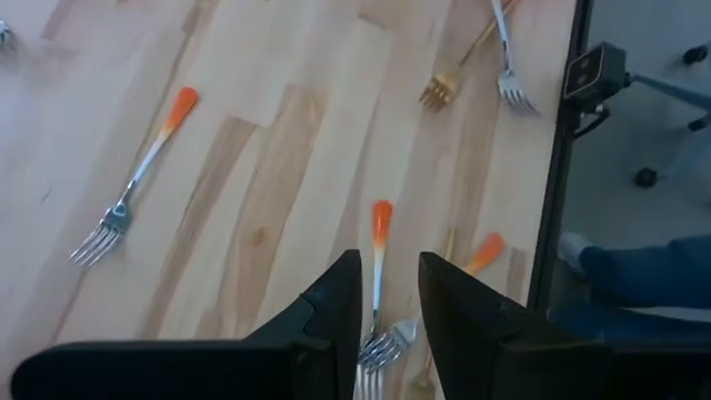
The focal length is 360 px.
Q: Robot, how far are your fingertips from the orange-handled fork at pixel (109, 232)? A rough figure will do.
A: 29 centimetres
